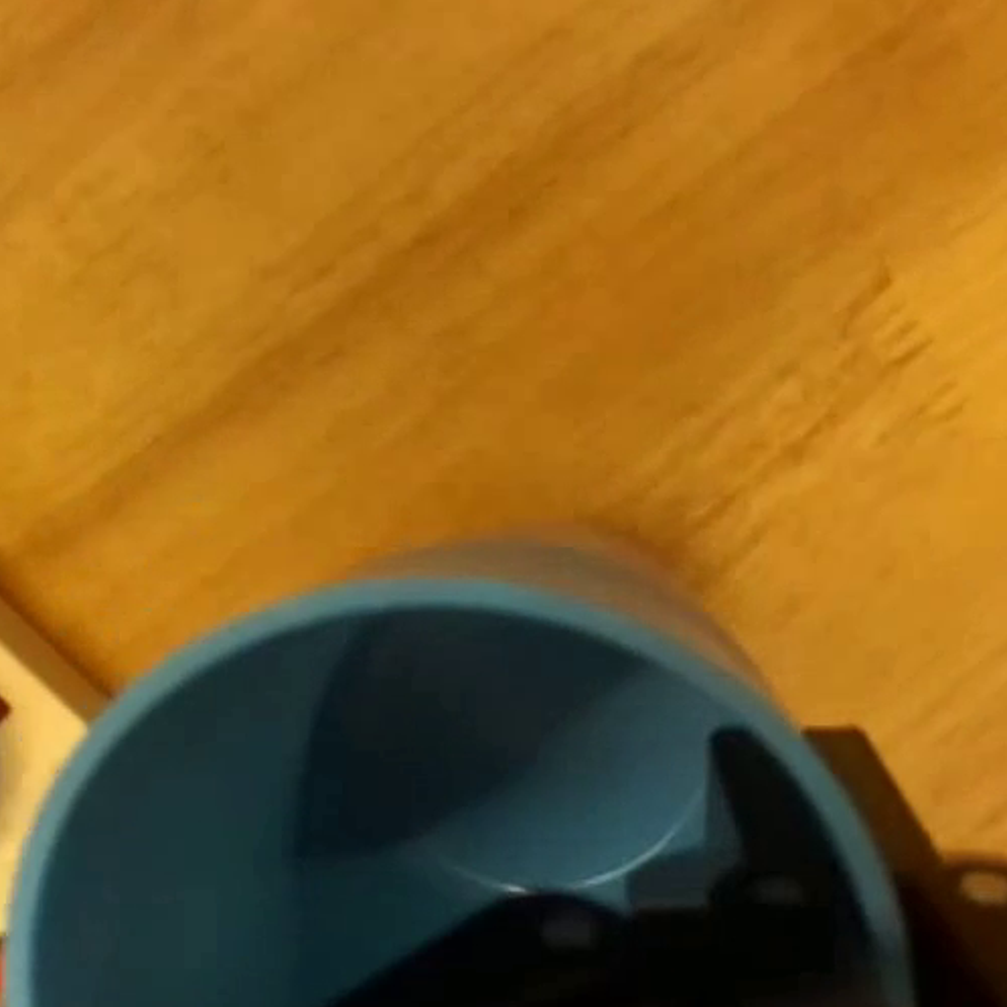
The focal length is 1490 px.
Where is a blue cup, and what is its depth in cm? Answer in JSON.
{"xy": [420, 748], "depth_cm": 20.7}
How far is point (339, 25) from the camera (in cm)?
19.7
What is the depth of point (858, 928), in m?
0.129
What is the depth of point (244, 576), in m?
0.219
